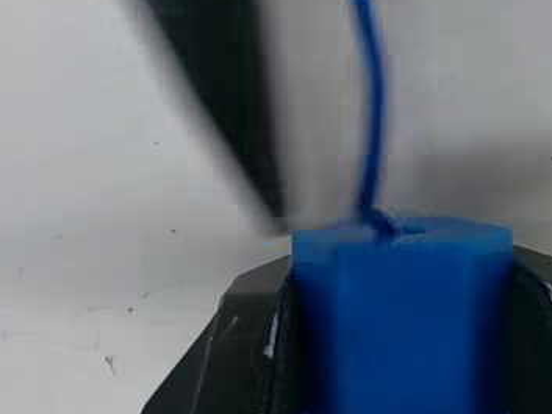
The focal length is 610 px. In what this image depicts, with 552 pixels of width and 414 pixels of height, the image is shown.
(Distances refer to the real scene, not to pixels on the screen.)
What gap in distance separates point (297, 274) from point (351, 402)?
0.02 metres

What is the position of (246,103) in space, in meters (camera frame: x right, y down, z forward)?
(-0.003, -0.012, 0.074)

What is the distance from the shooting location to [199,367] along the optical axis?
6.9 cm

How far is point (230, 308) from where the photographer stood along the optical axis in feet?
0.25

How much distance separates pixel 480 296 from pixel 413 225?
0.02 metres

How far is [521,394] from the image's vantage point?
0.08 meters

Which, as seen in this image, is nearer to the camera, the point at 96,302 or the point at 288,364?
the point at 288,364

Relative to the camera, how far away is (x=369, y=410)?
8.0cm

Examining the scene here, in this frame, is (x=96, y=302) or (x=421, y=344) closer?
(x=421, y=344)

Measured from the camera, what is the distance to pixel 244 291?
0.263ft

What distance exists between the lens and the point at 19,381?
4.81 inches

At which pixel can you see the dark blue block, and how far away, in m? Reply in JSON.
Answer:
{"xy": [402, 338], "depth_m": 0.077}

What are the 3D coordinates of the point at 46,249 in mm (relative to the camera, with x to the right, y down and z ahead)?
(-43, 8, 119)

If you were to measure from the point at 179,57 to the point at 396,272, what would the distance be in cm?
3.7

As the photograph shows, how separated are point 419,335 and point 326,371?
1.4 centimetres

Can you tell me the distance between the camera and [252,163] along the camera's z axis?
3.08 inches

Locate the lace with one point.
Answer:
(371, 64)

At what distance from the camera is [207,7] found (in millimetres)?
66

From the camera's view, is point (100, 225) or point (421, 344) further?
point (100, 225)
